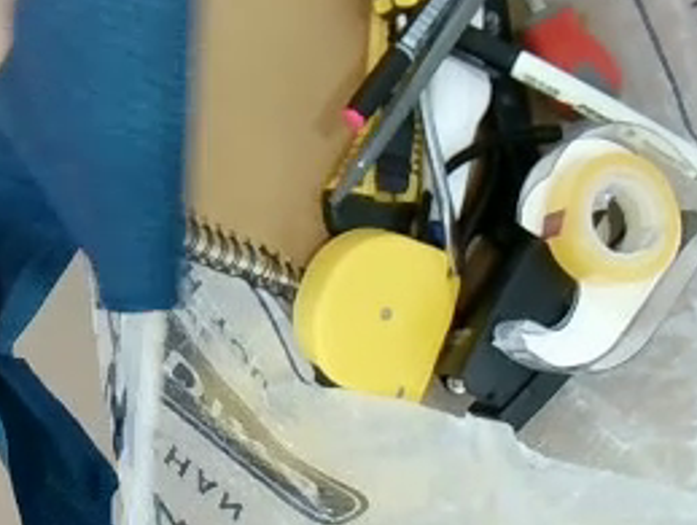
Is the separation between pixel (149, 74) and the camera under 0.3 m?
yes
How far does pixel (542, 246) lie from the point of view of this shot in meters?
0.338
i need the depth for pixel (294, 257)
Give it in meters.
0.336
